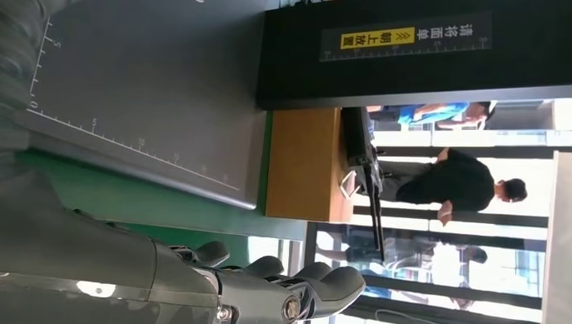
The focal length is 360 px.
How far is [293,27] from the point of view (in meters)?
0.532

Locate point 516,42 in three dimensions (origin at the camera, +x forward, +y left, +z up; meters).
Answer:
(0.421, -0.261, 0.135)

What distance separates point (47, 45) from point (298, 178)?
44.9cm

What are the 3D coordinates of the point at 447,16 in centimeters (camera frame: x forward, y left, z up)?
(45.4, -19.8, 17.9)

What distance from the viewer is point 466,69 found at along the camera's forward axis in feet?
1.423

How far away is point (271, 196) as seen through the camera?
64.4cm

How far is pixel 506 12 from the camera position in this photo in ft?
1.415

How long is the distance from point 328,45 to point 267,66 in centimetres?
9.3

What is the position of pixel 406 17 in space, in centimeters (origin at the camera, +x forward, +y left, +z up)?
(47.2, -15.4, 18.4)

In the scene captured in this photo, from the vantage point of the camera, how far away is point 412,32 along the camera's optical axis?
466 millimetres

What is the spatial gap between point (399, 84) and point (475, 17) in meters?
0.115

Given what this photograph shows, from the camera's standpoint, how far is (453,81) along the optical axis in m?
0.436

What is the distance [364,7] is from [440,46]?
11.7 centimetres

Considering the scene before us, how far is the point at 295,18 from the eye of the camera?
1.754 ft

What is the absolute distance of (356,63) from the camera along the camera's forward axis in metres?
0.484

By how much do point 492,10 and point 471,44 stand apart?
46 mm

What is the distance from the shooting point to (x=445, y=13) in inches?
17.94
